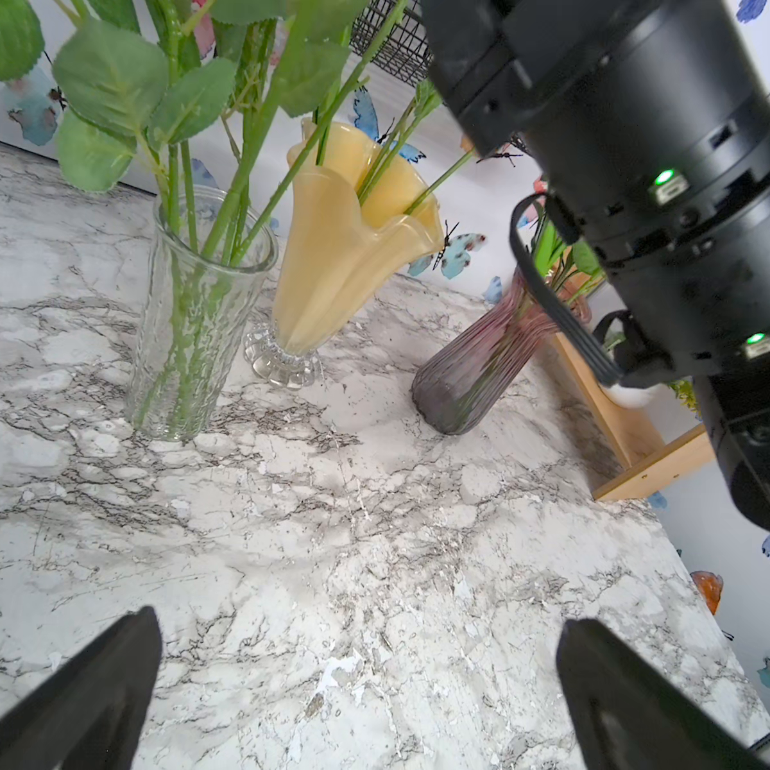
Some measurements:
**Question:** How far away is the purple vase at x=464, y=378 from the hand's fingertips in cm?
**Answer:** 42.2 centimetres

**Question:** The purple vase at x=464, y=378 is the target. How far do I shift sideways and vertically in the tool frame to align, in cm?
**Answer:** 12.3 centimetres right, 12.2 centimetres down

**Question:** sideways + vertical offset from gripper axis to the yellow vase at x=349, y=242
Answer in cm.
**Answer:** 0.6 centimetres left, 3.6 centimetres up

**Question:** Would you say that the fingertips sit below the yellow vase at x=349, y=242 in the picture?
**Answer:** yes

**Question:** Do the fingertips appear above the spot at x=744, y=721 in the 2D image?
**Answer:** yes

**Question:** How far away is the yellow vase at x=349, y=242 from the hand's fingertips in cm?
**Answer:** 27.8 centimetres

